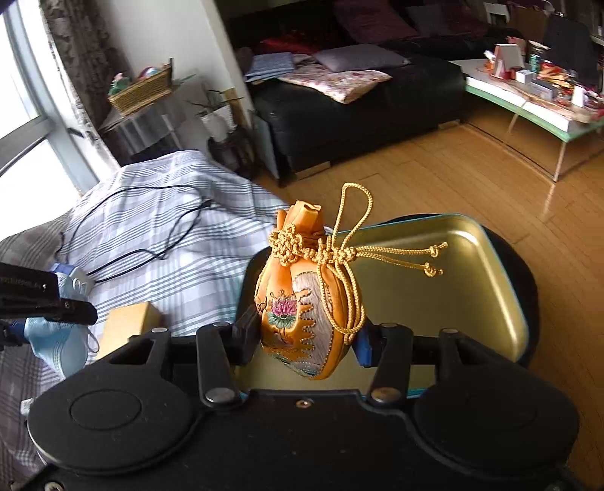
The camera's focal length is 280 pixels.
Query: Measured from the camera, is pixel [290, 249] farther than pixel [186, 192]?
Options: Yes | No
Result: No
Query: the camera and pixel [150, 90] less than 40 cm apart?
Options: Yes | No
Result: No
Query: Between pixel [423, 162] and pixel [285, 263], which is at greater depth?
Options: pixel [423, 162] | pixel [285, 263]
Result: pixel [423, 162]
Query: Looking at this photo, is pixel [370, 95] farther from the camera than pixel [302, 263]?
Options: No | Yes
Result: Yes
Query: What's the distance between pixel [302, 263] and pixel [186, 192]?
Options: 90.4 cm | 152.1 cm | 53.8 cm
Result: 53.8 cm
